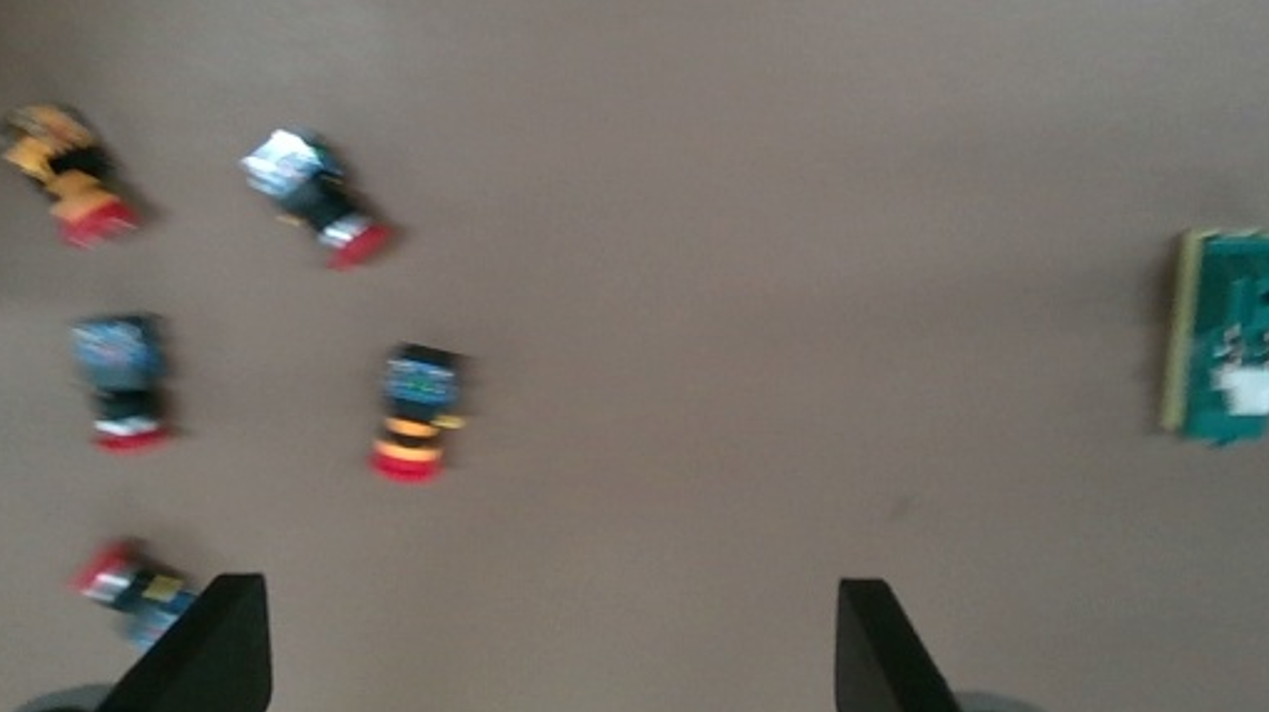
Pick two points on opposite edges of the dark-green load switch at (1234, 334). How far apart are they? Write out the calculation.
True span ~ 12.4 cm
Endpoints: (1222, 445), (1247, 232)
Apparent span = sqrt((1247 - 1222)**2 + (445 - 232)**2) = 214 px
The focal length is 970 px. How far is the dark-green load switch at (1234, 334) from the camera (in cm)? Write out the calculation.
Distance from the camera = focal length * true span / apparent span = 970 * 12.4 / 214 = 56.2 cm
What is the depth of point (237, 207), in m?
0.565
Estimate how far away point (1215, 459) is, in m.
0.597
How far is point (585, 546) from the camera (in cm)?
61.0
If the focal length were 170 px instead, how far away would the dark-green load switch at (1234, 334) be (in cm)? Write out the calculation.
Distance from the camera = focal length * true span / apparent span = 170 * 12.4 / 214 = 9.9 cm
